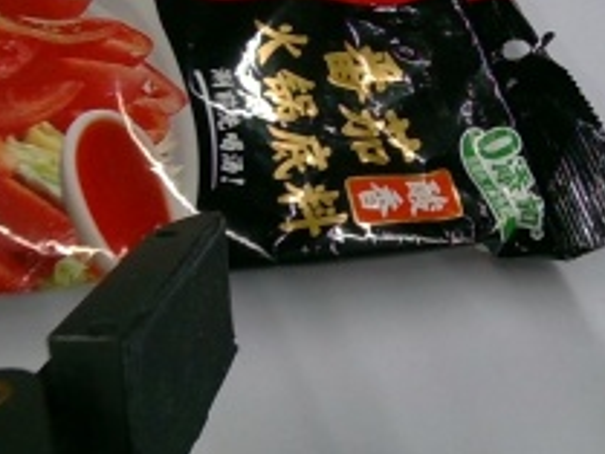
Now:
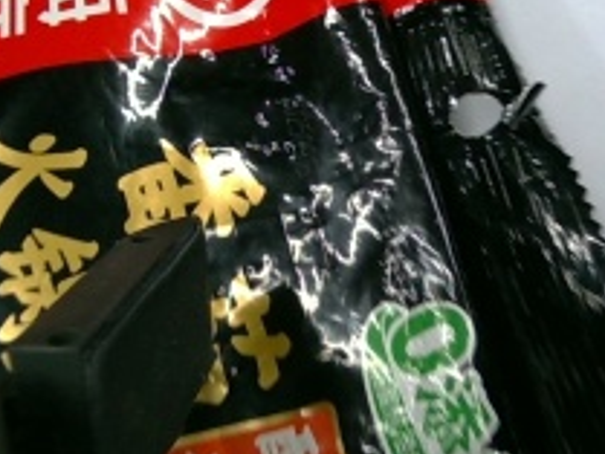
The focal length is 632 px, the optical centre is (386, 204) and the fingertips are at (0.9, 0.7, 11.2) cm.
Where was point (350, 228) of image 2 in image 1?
[450, 94]
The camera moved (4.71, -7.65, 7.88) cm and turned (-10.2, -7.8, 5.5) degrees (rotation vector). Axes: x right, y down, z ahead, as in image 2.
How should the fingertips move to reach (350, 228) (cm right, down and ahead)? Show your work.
Same point in image 1: (450, 94)
Lens distortion: small
With the camera's turn undone = (450, 94) rotated by (10.2, 7.8, -5.5) degrees = (527, -42)
Disparity in y = -42 - 228 = -270 px
Pixels from centre = -42 - 204 = -246 px
Depth = (focal length * move down - pixels from centre * move ahead) / disparity = (632 * (-7.65) - (-246) * 7.88) / (-270) = (-4834.8 - (-1938.48)) / (-270) = -2896.32 / (-270) = 10.7 cm
Right of the camera = (x - centre x) * depth / focal length = (350 - 386) * 10.7 / 632 = -0.6 cm
Down from the camera = (y - centre y) * depth / focal length = (228 - 204) * 10.7 / 632 = 0.4 cm
Offset = (right, down, depth) - fingertips = (-0.6, 0.4, 10.7) - (0.9, 0.7, 11.2) = (-1.5, -0.3, -0.5) cm
Would closing now pinch that exact spot? yes
